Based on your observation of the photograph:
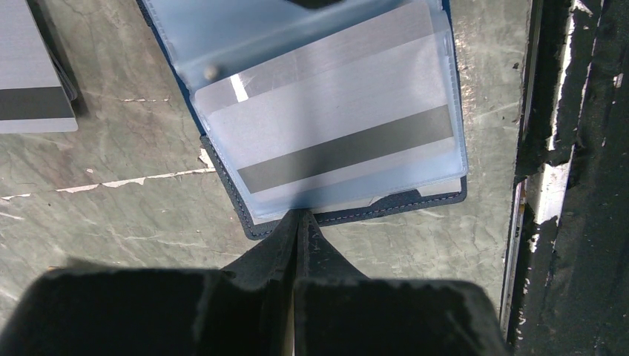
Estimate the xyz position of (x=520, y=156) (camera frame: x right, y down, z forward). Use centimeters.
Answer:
(8.6, -1.0, 13.1)

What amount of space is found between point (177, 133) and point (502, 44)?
0.436 ft

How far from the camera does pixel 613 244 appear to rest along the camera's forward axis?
0.474ft

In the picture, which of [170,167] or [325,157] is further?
[170,167]

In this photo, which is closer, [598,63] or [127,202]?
[598,63]

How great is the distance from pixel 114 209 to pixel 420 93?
15.7 cm

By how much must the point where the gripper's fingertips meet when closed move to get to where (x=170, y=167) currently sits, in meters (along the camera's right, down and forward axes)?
(-0.061, -0.023, 0.000)

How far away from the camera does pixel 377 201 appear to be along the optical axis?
137 mm

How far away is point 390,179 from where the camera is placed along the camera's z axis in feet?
0.422

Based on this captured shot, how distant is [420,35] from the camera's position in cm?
10.2

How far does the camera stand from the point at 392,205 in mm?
140

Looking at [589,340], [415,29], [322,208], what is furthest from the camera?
[589,340]

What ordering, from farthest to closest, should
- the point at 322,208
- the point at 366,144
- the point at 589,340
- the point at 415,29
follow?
the point at 589,340 > the point at 322,208 > the point at 366,144 > the point at 415,29

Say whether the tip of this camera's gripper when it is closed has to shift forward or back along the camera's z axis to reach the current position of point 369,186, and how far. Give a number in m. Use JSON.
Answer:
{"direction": "back", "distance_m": 0.018}

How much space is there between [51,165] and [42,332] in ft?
0.535

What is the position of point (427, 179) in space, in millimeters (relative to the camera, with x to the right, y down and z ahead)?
(45, 0, 127)

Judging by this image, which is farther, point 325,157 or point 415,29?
point 325,157

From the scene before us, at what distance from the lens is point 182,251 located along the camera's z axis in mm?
173

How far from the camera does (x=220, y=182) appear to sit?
150 mm

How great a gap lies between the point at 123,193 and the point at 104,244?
0.130 feet

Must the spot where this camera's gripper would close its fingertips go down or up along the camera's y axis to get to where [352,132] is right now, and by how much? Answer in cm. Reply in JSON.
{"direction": "up", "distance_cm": 3.5}

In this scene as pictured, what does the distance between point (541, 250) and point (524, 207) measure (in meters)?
0.027

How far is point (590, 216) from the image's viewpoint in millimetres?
140

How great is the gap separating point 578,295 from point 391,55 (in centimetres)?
15.7

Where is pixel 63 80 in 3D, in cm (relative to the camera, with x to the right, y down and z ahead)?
(-10.4, -4.1, 13.1)

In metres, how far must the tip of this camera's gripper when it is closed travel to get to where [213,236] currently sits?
0.050

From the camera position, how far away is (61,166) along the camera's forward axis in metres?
0.155
